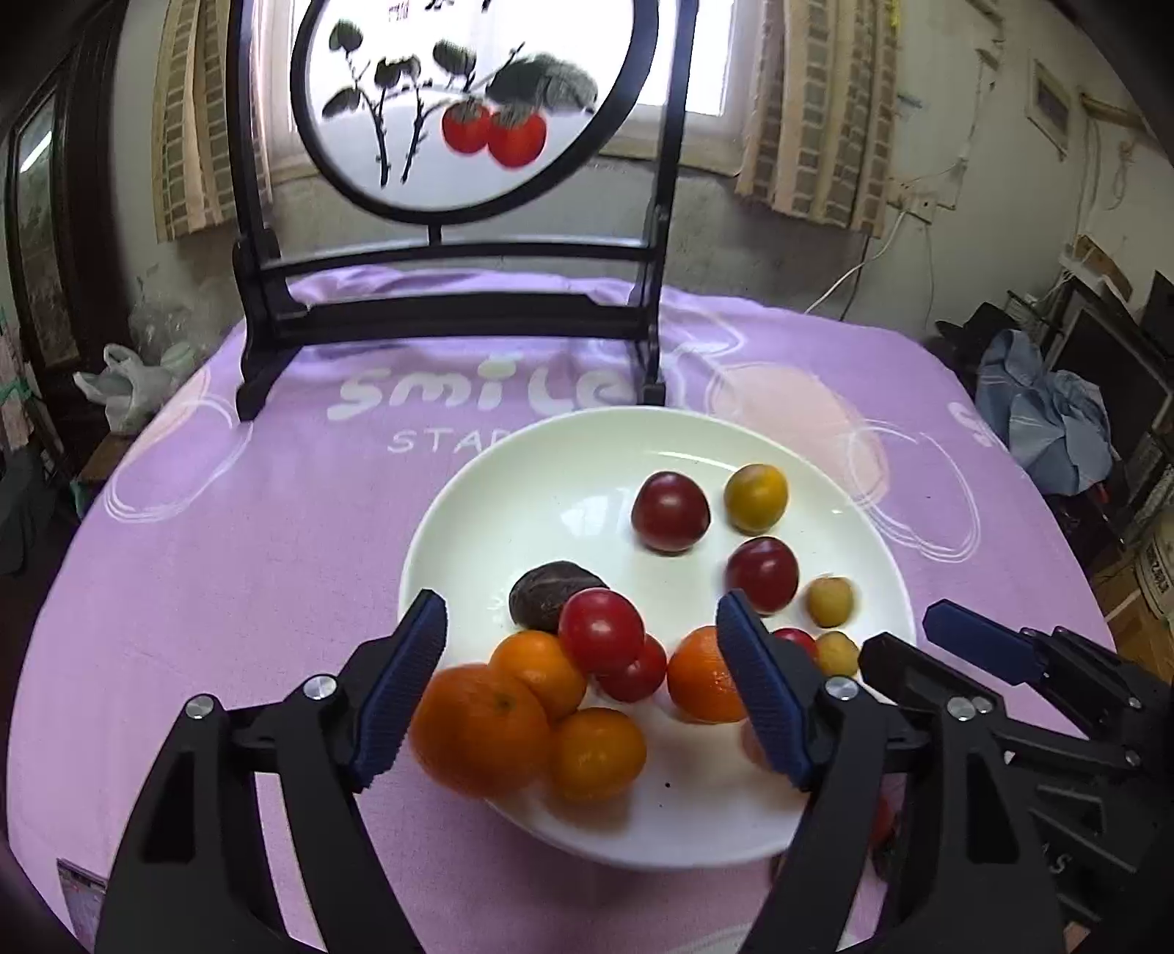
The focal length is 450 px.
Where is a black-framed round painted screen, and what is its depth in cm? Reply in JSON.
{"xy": [454, 307], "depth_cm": 34.2}
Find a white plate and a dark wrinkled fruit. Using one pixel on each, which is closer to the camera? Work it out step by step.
White plate: pixel (511, 469), depth ≈ 25.1 cm
Dark wrinkled fruit: pixel (550, 592), depth ≈ 18.3 cm
Compare the depths: 18.3 < 25.1
Closer to the camera: dark wrinkled fruit
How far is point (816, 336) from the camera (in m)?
0.436
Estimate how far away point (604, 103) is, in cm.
19.9
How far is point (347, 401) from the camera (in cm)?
31.7
